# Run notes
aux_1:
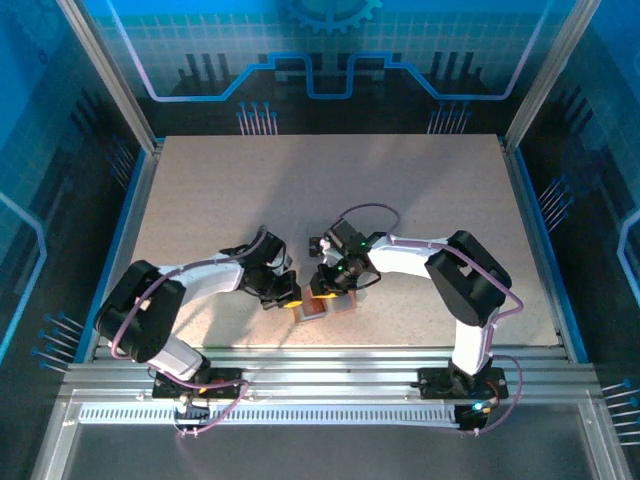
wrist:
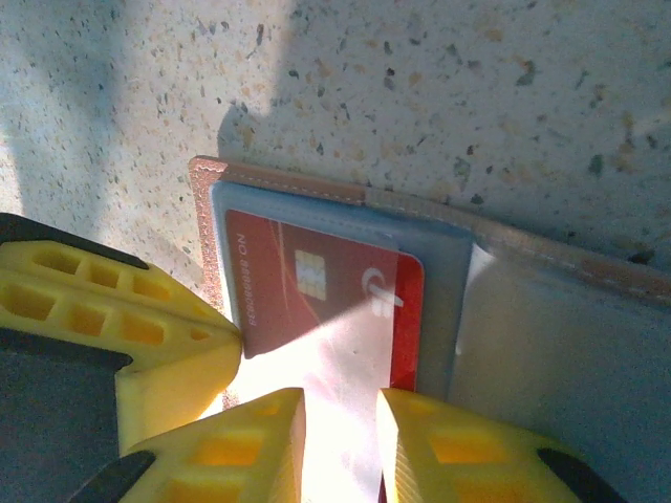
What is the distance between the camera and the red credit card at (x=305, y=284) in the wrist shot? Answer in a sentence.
It's about 9.4cm away.

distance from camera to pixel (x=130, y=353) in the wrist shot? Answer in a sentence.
Its depth is about 8.8cm.

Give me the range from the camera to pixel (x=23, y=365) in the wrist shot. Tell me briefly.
About 7.5cm.

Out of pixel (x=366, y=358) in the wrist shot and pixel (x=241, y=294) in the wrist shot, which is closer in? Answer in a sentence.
Pixel (x=366, y=358) in the wrist shot is closest.

